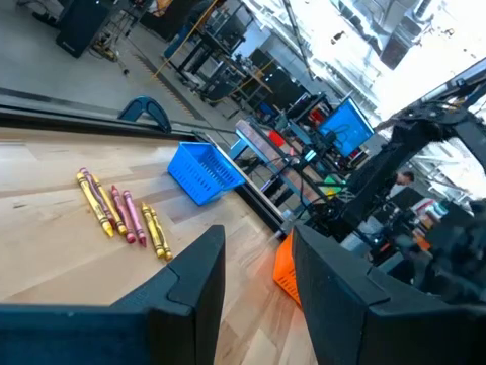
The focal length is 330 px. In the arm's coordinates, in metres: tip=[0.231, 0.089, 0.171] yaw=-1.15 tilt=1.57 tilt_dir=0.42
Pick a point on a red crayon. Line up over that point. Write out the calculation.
Red crayon: pixel (119, 203)
Where the gripper would land: below the picture
Error right in the picture ≈ -0.044 m
Error up in the picture ≈ 0.268 m
Picture right, in the arm's axes = (cos(yaw), sin(yaw)) = (cos(-1.15), sin(-1.15)) = (0.408, -0.913)
Picture up, in the arm's axes = (-sin(yaw), cos(yaw)) = (0.913, 0.408)
Move = error right · picture right + error up · picture up = -0.044 · (0.408, -0.913) + 0.268 · (0.913, 0.408) = (0.227, 0.150) m
New position = tip + move = (0.231, 0.089) + (0.227, 0.150) = (0.458, 0.239) m
Length of the move = √(0.227² + 0.150²) = 0.272 m
Lined up to begin with (within 0.02 m)? 0.272 ≥ 0.02, so no
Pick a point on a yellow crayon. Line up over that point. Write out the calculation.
Yellow crayon: pixel (83, 181)
Where the gripper would land: below the picture
Error right in the picture ≈ -0.092 m
Error up in the picture ≈ 0.258 m
Picture right, in the arm's axes = (cos(yaw), sin(yaw)) = (cos(-1.15), sin(-1.15)) = (0.408, -0.913)
Picture up, in the arm's axes = (-sin(yaw), cos(yaw)) = (0.913, 0.408)
Move = error right · picture right + error up · picture up = -0.092 · (0.408, -0.913) + 0.258 · (0.913, 0.408) = (0.198, 0.189) m
New position = tip + move = (0.231, 0.089) + (0.198, 0.189) = (0.429, 0.278) m
Length of the move = √(0.198² + 0.189²) = 0.274 m
Lined up to begin with (within 0.02 m)? 0.274 ≥ 0.02, so no
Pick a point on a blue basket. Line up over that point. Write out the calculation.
Blue basket: pixel (200, 168)
Where the gripper would land: below the picture
Error right in the picture ≈ 0.022 m
Error up in the picture ≈ 0.428 m
Picture right, in the arm's axes = (cos(yaw), sin(yaw)) = (cos(-1.15), sin(-1.15)) = (0.408, -0.913)
Picture up, in the arm's axes = (-sin(yaw), cos(yaw)) = (0.913, 0.408)
Move = error right · picture right + error up · picture up = 0.022 · (0.408, -0.913) + 0.428 · (0.913, 0.408) = (0.400, 0.155) m
New position = tip + move = (0.231, 0.089) + (0.400, 0.155) = (0.631, 0.244) m
Length of the move = √(0.400² + 0.155²) = 0.429 m
Lined up to begin with (within 0.02 m)? 0.429 ≥ 0.02, so no
